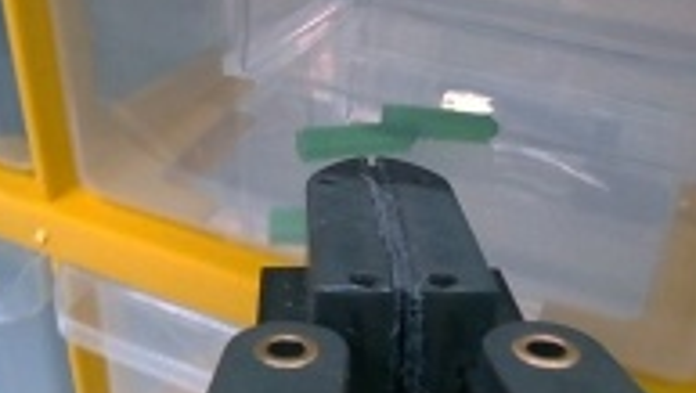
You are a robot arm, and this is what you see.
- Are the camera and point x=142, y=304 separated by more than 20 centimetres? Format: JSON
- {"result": false}
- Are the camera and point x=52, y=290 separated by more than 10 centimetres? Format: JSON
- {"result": true}
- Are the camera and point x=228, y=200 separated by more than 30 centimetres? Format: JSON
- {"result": false}
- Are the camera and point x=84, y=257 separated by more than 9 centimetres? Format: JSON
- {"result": true}
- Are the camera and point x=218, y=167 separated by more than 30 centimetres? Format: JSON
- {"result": false}
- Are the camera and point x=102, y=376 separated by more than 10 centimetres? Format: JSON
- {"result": true}
